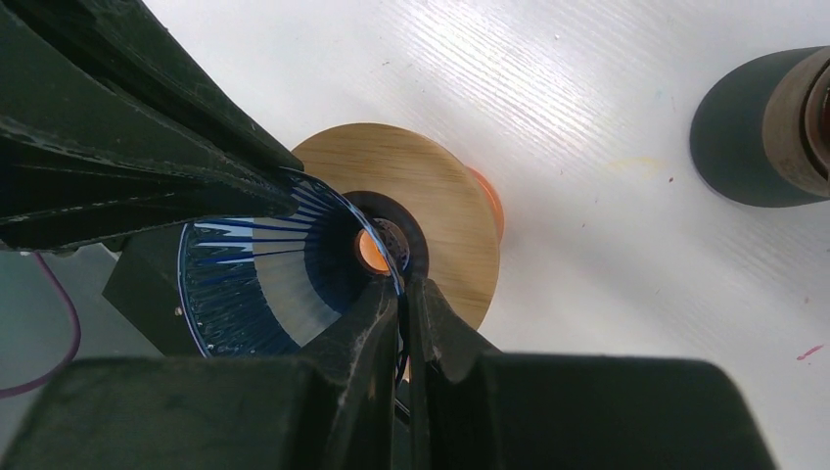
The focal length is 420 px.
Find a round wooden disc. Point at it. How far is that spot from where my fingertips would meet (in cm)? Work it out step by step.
Where the fingertips would meet: at (404, 285), depth ≈ 14.9 cm
Round wooden disc: at (382, 159), depth ≈ 18.0 cm
Ahead = object depth − fingertip depth = 18.0 − 14.9 = 3.1 cm
Right of the fingertips ≈ -1.0 cm
Down from the fingertips ≈ -5.0 cm
Distance = √(ahead² + right² + down²) = √(3.1² + (-1.0)² + (-5.0)²) = 6.0 cm
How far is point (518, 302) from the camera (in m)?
0.318
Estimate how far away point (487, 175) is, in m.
0.311
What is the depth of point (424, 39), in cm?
30.9
